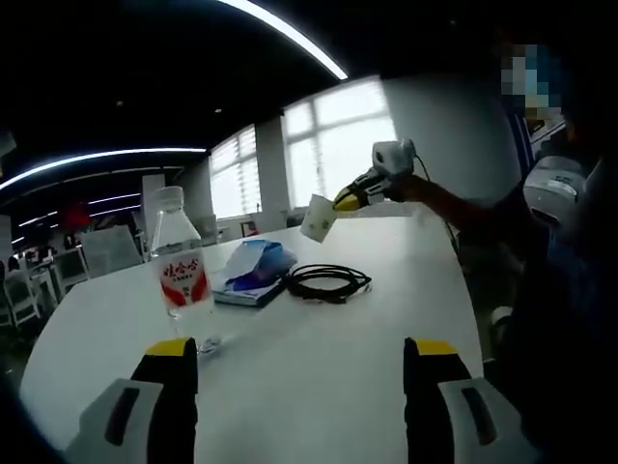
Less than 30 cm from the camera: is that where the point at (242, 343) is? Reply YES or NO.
YES
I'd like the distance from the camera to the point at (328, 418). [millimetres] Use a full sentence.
The range from the camera to the point at (328, 418) is 104 mm.
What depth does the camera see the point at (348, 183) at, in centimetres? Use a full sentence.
Seen from the camera, the point at (348, 183) lies at a depth of 266.4 cm.
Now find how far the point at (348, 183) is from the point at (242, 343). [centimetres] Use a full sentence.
The vector from the point at (242, 343) to the point at (348, 183) has a length of 271.5 cm.
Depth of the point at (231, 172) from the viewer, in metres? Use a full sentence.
Measured from the camera, the point at (231, 172) is 4.027 m away.
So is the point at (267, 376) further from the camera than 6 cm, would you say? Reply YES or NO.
YES
